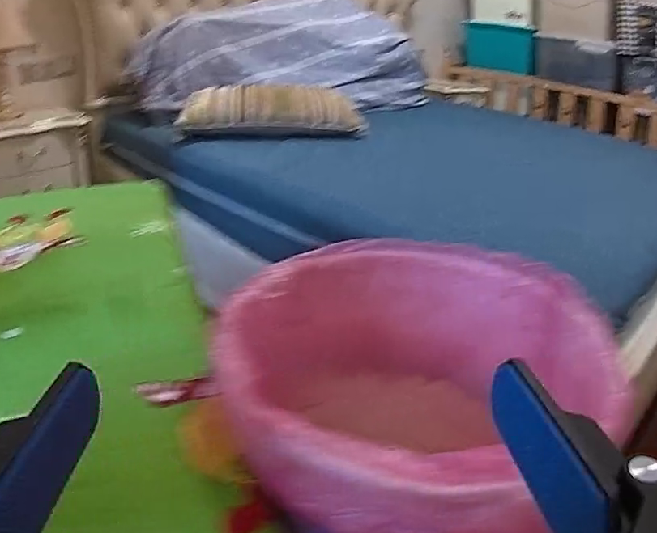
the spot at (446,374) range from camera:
15.4 in
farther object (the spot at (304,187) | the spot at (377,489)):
The spot at (304,187)
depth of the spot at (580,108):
107.6 in
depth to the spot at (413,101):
85.8 in
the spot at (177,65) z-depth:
63.3 in
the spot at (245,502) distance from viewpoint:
7.8 in
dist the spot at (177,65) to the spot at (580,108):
95.1 in
